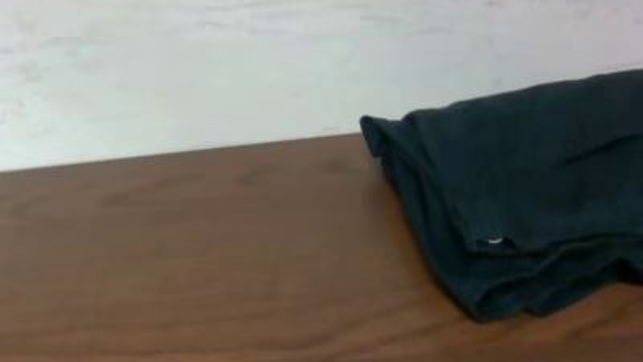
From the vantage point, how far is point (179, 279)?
1.291 ft

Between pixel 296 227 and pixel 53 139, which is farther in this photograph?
pixel 53 139

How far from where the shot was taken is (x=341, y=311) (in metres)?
0.356

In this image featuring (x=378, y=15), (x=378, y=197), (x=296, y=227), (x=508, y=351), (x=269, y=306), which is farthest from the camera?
(x=378, y=15)

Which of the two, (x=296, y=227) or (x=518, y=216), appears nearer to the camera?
(x=518, y=216)

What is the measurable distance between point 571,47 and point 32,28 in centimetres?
57.9

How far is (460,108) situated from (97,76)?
37.6cm

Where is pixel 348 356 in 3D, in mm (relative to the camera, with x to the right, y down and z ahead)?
(16, 108, 319)

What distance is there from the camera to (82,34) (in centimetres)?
53.3

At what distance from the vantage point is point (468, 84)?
622mm

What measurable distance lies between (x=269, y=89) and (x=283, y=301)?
0.962ft

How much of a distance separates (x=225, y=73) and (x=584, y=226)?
37.6cm

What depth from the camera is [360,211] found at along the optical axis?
47.4cm

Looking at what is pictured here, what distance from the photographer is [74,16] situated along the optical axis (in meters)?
0.524

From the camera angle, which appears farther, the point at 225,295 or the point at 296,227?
the point at 296,227

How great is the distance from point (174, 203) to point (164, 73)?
0.156 meters

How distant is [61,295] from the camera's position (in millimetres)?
378

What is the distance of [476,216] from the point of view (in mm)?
378

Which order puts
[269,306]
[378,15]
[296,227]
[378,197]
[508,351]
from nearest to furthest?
[508,351] < [269,306] < [296,227] < [378,197] < [378,15]

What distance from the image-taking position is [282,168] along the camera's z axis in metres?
0.559

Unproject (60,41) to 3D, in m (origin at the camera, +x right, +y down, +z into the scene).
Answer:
(-0.276, -0.149, 0.531)

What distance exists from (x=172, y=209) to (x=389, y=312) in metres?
0.240

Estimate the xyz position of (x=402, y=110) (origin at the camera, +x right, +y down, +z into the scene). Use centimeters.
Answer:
(9.1, -8.0, 62.5)
